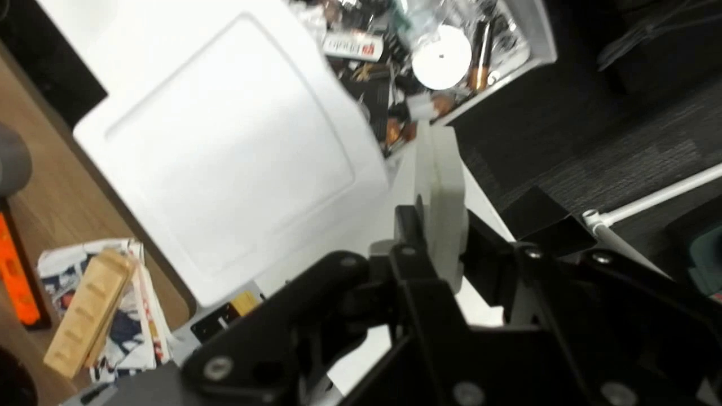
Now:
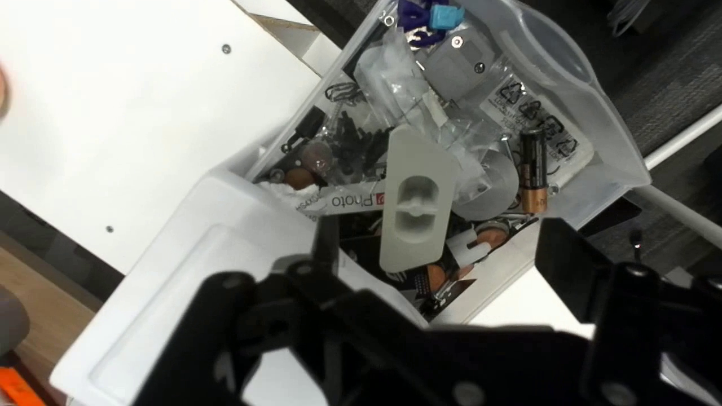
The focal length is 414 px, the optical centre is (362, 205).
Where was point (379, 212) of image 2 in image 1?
[360, 63]
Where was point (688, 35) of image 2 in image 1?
[671, 108]
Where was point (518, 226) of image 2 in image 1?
[461, 100]
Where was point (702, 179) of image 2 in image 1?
[663, 243]
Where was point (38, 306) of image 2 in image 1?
[44, 161]
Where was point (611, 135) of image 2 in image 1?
[537, 26]
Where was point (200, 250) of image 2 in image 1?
[225, 36]
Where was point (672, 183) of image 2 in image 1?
[635, 240]
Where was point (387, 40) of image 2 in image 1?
out of view
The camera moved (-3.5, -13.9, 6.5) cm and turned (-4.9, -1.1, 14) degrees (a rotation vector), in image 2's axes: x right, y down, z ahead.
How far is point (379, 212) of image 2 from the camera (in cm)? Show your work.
Same point in image 1: (360, 63)
Lens distortion: small
Without the rotation = (360, 63) rotated by (4.9, 1.1, -14) degrees = (328, 27)
Disparity in y = 27 − 212 = -185 px
Pixels from centre = 27 − 205 = -178 px
Depth = (focal length × move down − pixels from centre × move ahead) ÷ disparity = (414 × (-13.9) − (-178) × 6.5) ÷ (-185) = (-5754.6 − (-1157)) ÷ (-185) = -4597.6 ÷ (-185) = 24.9 cm
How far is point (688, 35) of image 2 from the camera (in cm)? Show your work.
Same point in image 1: (671, 108)
Lens distortion: small
Without the rotation = (671, 108) rotated by (4.9, 1.1, -14) degrees = (655, -9)
Disparity in y = -9 − 35 = -44 px
Pixels from centre = -9 − 205 = -214 px
Depth = (focal length × move down − pixels from centre × move ahead) ÷ disparity = (414 × (-13.9) − (-214) × 6.5) ÷ (-44) = (-5754.6 − (-1391)) ÷ (-44) = -4363.6 ÷ (-44) = 99.2 cm
